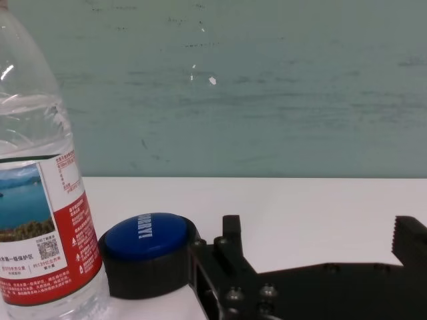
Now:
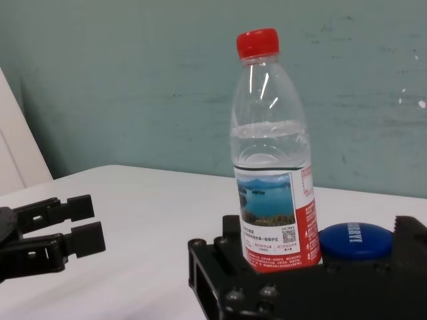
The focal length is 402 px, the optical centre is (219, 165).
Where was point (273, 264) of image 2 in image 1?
[31, 290]
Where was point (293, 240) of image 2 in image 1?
[55, 253]
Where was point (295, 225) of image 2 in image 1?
[55, 232]
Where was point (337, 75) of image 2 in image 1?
[125, 49]
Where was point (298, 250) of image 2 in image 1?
[64, 265]
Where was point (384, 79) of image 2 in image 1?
[174, 53]
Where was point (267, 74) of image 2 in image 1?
out of view
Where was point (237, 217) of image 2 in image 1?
out of view
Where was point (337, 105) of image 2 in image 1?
[129, 84]
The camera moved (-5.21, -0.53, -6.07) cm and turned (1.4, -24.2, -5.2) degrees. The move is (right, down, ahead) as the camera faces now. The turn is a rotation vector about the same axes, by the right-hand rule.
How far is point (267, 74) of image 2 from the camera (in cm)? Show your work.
Same point in image 1: out of view, so can't triangulate
Estimated depth ~ 30.3 cm
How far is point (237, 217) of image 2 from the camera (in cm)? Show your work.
Same point in image 1: out of view, so can't triangulate
Estimated depth ~ 17.6 cm
